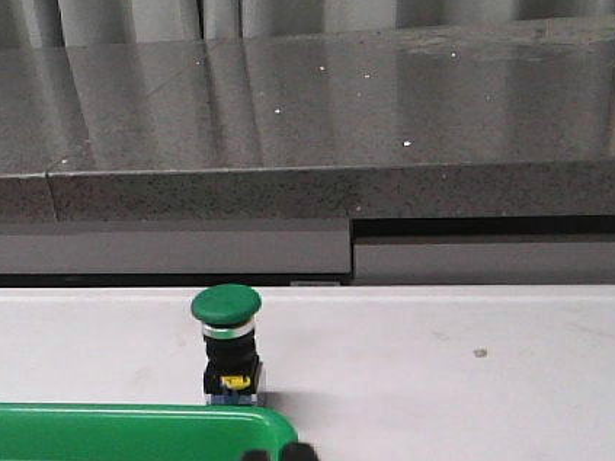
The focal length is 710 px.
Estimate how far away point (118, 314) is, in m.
0.544
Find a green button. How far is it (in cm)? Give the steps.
Position in the image: (224, 304)
Opposite edges: (192, 305), (259, 305)
Apparent span = 259 - 192 = 67 px
Real span ≈ 3.6 cm
Depth = focal length × real span / apparent span = 710 × 3.6 / 67 = 38.1 cm
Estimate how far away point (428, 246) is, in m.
0.541
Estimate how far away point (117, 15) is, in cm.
116.8
